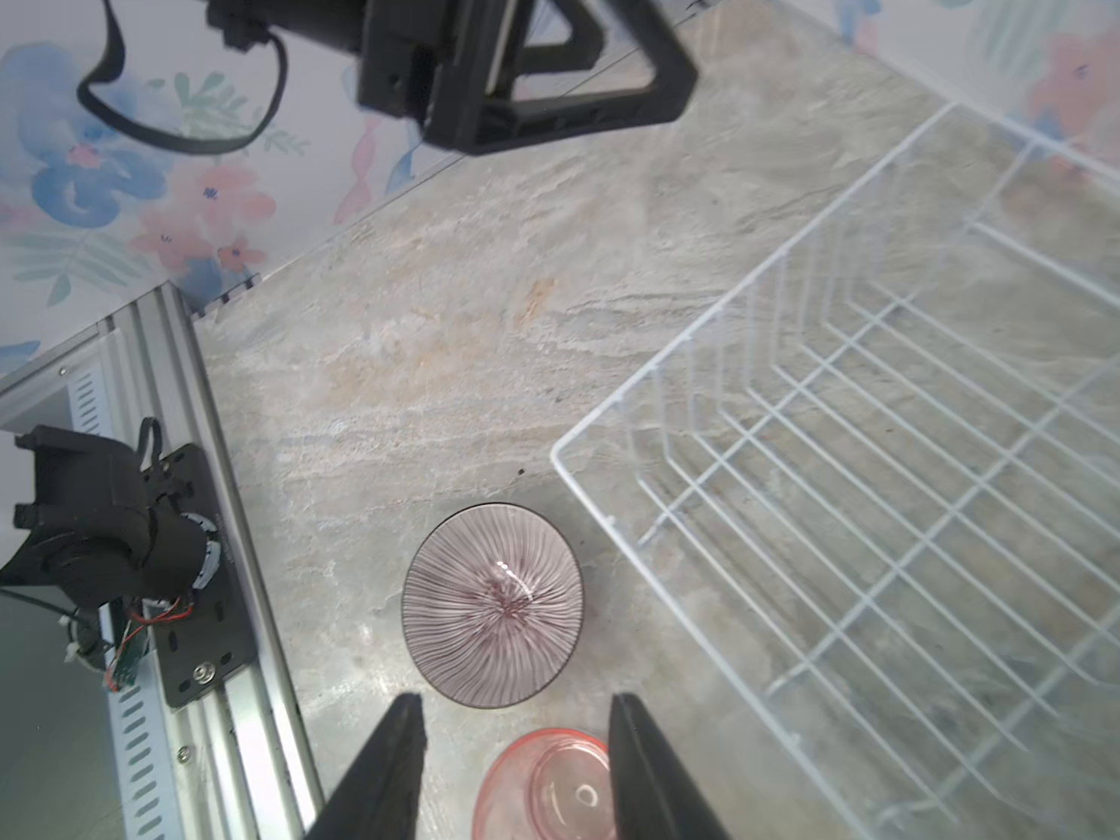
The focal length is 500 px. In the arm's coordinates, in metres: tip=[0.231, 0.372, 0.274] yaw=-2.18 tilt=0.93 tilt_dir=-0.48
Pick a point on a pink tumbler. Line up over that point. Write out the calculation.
Pink tumbler: at (555, 793)
Spot straight below the gripper: (581, 701)
Gap right in the image ≈ -0.018 m
Gap up in the image ≈ -0.047 m
Image right, in the arm's axes = (cos(yaw), sin(yaw)) = (cos(-2.18), sin(-2.18)) = (-0.572, -0.820)
Image up, in the arm's axes = (-sin(yaw), cos(yaw)) = (0.820, -0.572)
Move = gap right × image right + gap up × image up = -0.018 × (-0.572, -0.820) + (-0.047) × (0.820, -0.572) = (-0.028, 0.042) m
New position = tip + move = (0.231, 0.372) + (-0.028, 0.042) = (0.203, 0.414) m
Distance to move = √((-0.028)² + 0.042²) = 0.050 m
Lined up before the move (within 0.02 m)? 0.050 ≥ 0.02, so no
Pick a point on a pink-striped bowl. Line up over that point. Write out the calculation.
Pink-striped bowl: at (492, 603)
Spot straight below the gripper: (581, 701)
Gap right in the image ≈ -0.058 m
Gap up in the image ≈ 0.058 m
Image right, in the arm's axes = (cos(yaw), sin(yaw)) = (cos(-2.18), sin(-2.18)) = (-0.572, -0.820)
Image up, in the arm's axes = (-sin(yaw), cos(yaw)) = (0.820, -0.572)
Move = gap right × image right + gap up × image up = -0.058 × (-0.572, -0.820) + 0.058 × (0.820, -0.572) = (0.081, 0.014) m
New position = tip + move = (0.231, 0.372) + (0.081, 0.014) = (0.312, 0.386) m
Distance to move = √(0.081² + 0.014²) = 0.082 m
Lined up before the move (within 0.02 m)? 0.082 ≥ 0.02, so no
